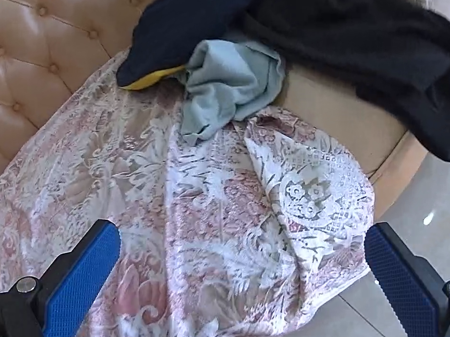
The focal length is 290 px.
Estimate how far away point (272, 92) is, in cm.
35.7
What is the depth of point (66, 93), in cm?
64.9
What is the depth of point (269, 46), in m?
0.368
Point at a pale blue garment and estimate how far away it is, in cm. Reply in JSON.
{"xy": [231, 78], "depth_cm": 35.3}
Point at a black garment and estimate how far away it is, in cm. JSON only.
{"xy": [335, 21], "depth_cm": 35.3}
